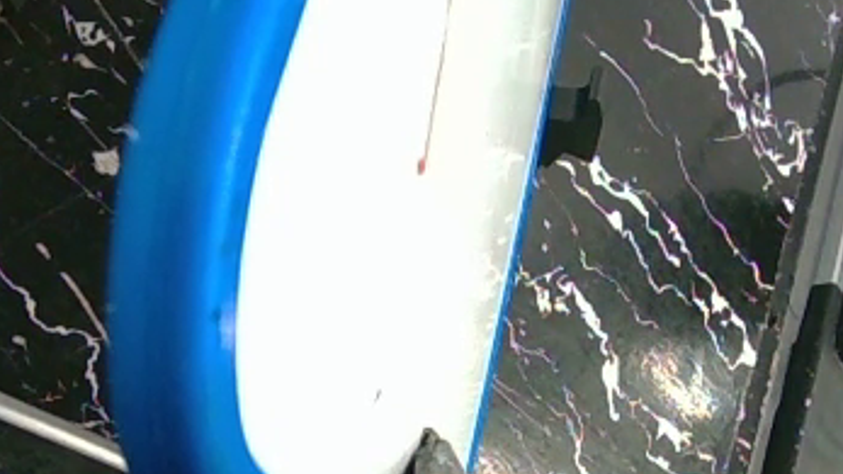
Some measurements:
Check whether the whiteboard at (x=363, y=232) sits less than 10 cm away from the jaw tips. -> yes
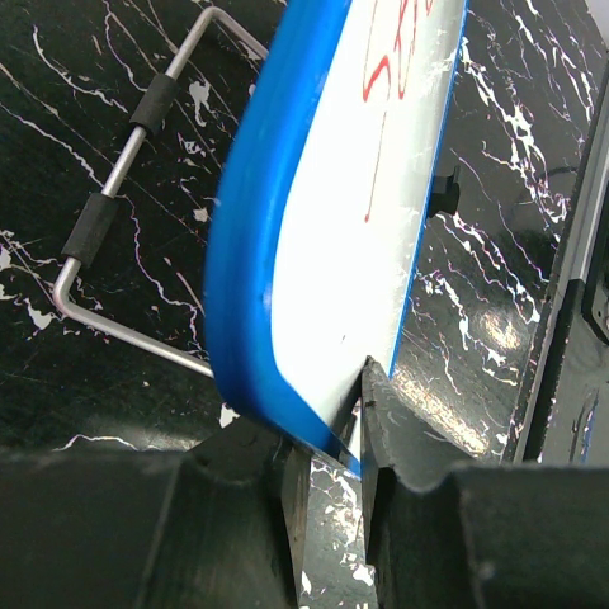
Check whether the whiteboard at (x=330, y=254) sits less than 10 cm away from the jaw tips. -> yes
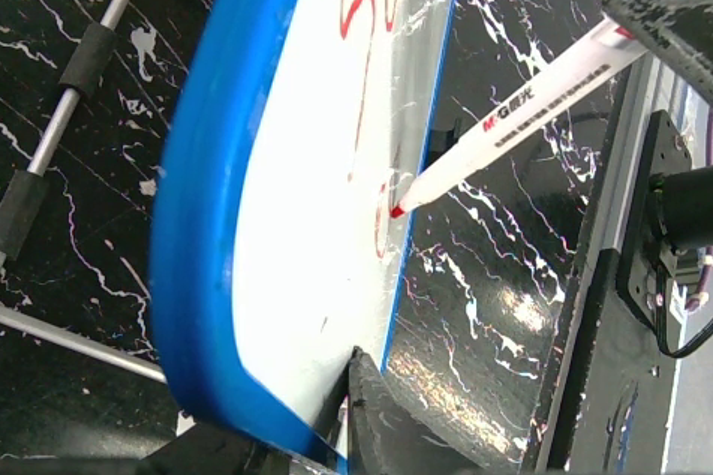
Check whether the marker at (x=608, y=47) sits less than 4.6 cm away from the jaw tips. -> no
